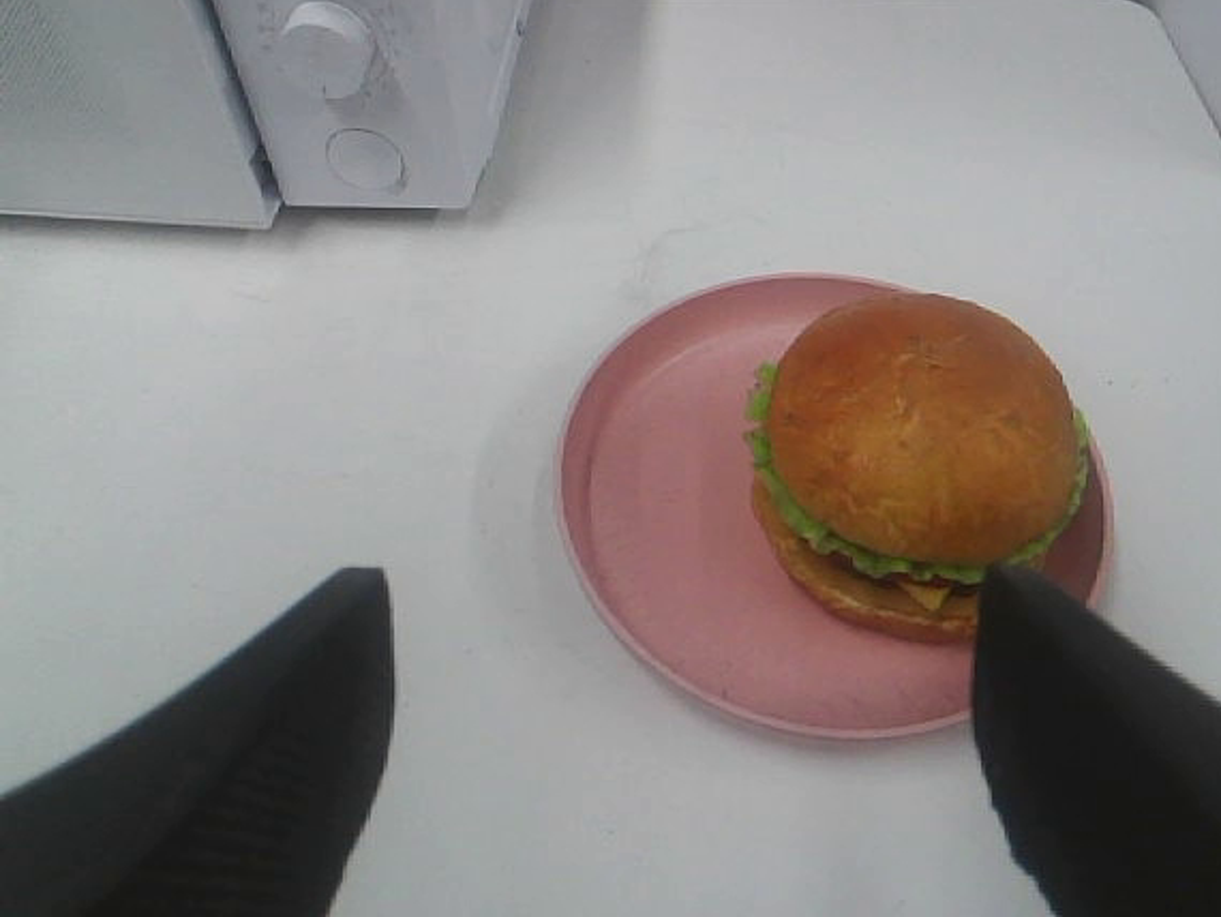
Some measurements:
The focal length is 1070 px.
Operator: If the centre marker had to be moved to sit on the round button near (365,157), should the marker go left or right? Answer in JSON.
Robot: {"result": "left"}
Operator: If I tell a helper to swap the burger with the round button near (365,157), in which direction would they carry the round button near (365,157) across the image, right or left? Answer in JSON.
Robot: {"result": "right"}
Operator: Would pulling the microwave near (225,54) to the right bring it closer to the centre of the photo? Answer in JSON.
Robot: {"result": "yes"}
